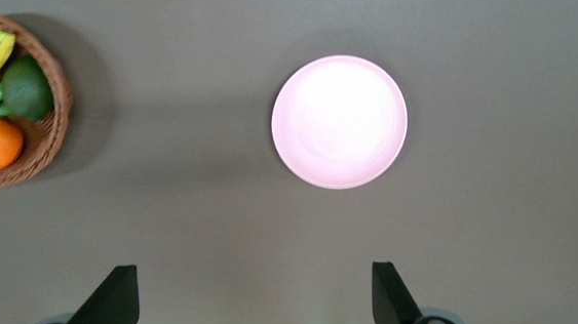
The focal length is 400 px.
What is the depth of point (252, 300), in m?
0.674
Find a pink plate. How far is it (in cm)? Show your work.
Pixel: (339, 113)
Endpoints: (291, 170), (387, 74)
Size in the image = sqrt((387 - 291)^2 + (170 - 74)^2) = 136 px
Physical size: about 19.8 cm
Distance = focal length * physical size / size in the image = 400 * 19.8 / 136 = 58.2 cm
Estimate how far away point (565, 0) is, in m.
0.564
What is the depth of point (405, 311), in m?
0.115
